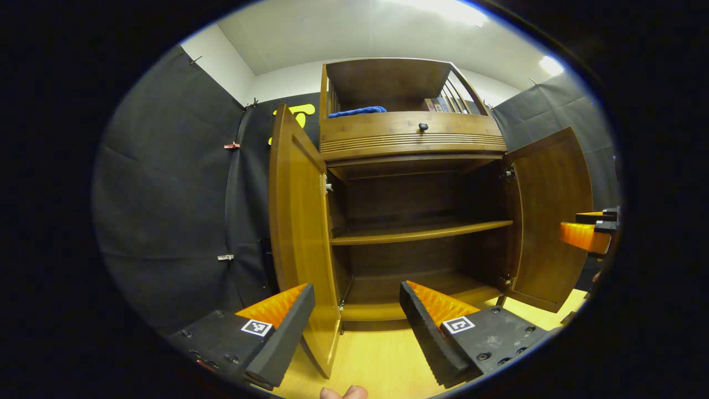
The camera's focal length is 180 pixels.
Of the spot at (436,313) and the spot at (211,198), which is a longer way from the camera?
Probably the spot at (211,198).
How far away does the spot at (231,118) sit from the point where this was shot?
About 32.1 inches from the camera.
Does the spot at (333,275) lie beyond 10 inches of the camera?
yes
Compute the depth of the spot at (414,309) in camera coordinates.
3.7 inches.
